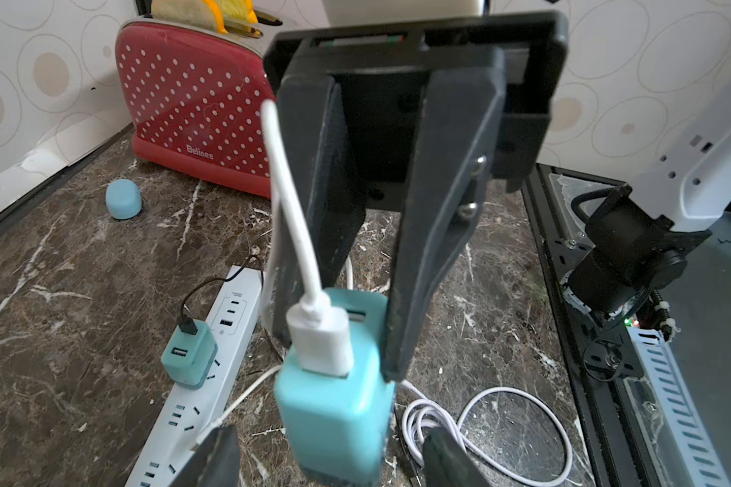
Relative to the gripper in the camera image, which side does the teal charger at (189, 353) occupy, left or right?
Left.
Between the claim that the white power strip is further left than the turquoise block-shaped plastic USB adapter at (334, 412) and the claim that the turquoise block-shaped plastic USB adapter is further left than the white power strip, which is correct, the first claim or the second claim?
The first claim.
If a curtain were drawn across the photo starting from the left edge, would the white power strip be hidden before the centre is?
Yes.
If the wrist camera were aimed at the turquoise block-shaped plastic USB adapter, which way should it pan to aim at the teal charger, right or left?
Left.
If the camera were focused on the white power strip, would switching to the turquoise block-shaped plastic USB adapter mean focusing farther away?
No.
